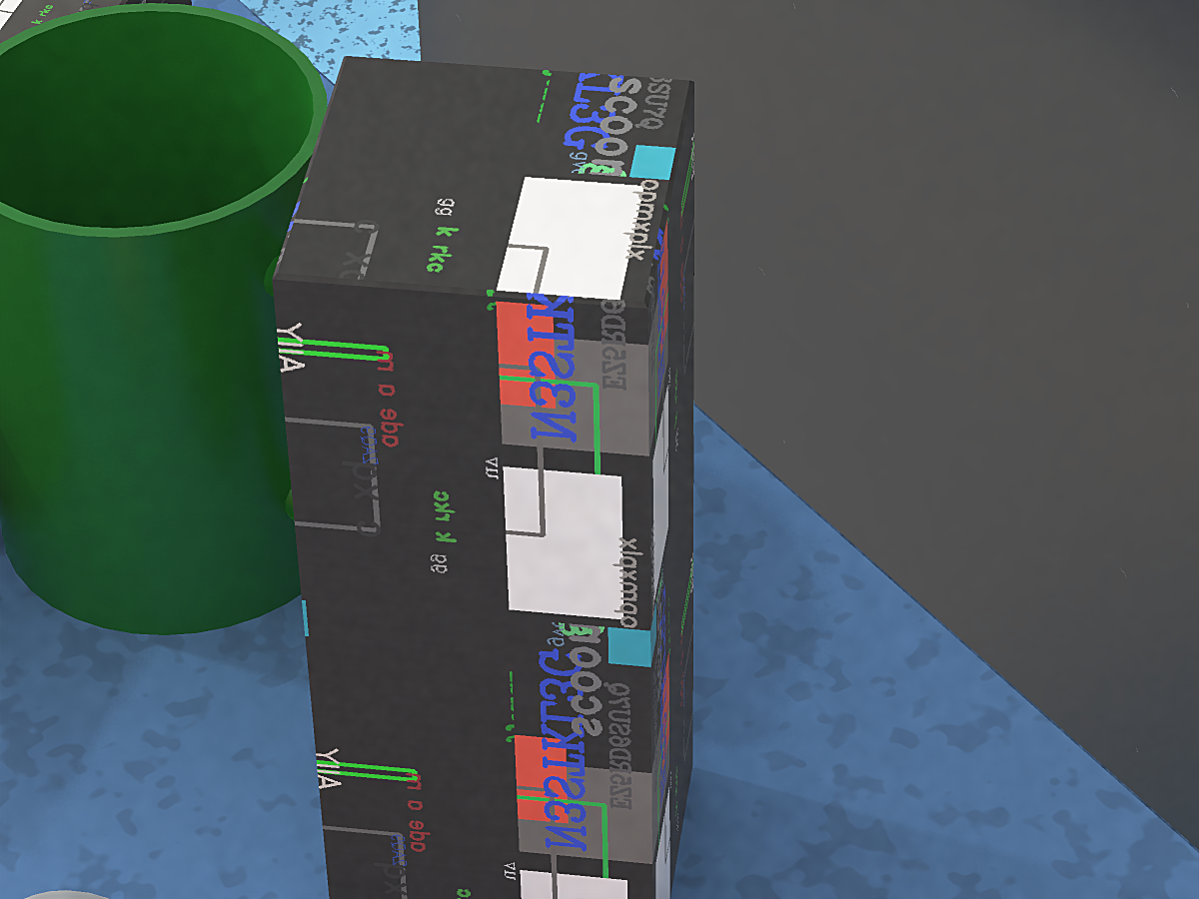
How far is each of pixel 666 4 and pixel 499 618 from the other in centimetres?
39.5

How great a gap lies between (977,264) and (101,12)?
26.1cm

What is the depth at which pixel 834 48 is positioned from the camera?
1.013m

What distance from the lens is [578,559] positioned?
2.309 ft

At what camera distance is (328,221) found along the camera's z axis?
2.230ft

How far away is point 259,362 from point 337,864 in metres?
0.117

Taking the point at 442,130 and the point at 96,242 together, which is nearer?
the point at 442,130

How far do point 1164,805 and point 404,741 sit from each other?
34.6 centimetres

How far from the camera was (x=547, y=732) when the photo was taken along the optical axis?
0.736 metres

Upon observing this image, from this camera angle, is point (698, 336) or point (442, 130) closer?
point (442, 130)

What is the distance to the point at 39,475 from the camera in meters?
0.844

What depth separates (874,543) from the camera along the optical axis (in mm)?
1104

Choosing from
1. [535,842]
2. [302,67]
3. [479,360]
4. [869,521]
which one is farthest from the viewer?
[869,521]

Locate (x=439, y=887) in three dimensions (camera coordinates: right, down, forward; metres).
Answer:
(-0.032, 0.088, 0.770)

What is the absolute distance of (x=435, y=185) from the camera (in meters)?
0.687

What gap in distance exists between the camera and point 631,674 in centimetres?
72.2

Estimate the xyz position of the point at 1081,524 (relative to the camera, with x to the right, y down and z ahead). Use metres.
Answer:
(0.126, 0.020, 1.007)
